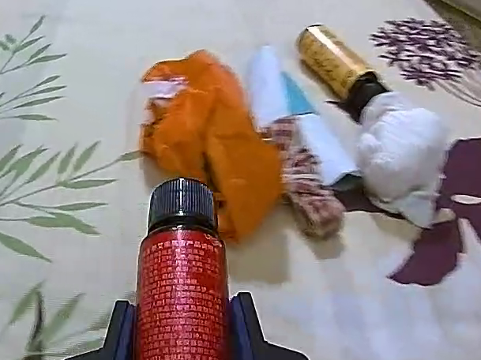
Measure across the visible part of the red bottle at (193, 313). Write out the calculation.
True size ≈ 2.1 cm
Edges: (137, 313), (227, 313)
Size in the image = 227 - 137 = 90 px
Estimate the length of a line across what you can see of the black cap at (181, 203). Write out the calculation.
True size ≈ 1.8 cm
Edges: (150, 204), (214, 203)
Size in the image = √((214 - 150)² + (204 - 203)²) = 64 px
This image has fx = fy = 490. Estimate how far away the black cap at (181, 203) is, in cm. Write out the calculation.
Depth = focal length × true size / size in the image = 490 × 1.8 / 64 = 13.8 cm
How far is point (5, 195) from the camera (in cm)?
19.0
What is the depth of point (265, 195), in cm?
16.7
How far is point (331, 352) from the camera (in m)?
0.151
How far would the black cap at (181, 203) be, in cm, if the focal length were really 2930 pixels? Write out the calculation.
Depth = focal length × true size / size in the image = 2930 × 1.8 / 64 = 82.4 cm
